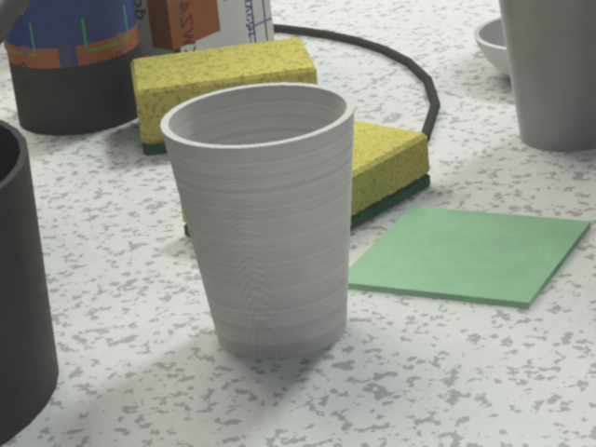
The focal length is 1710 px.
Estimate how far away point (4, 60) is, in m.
1.119
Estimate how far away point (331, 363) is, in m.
0.672
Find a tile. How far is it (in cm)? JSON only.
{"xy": [467, 256], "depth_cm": 74.7}
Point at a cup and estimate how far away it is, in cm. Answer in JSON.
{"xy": [268, 211], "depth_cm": 64.7}
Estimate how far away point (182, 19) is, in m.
0.998
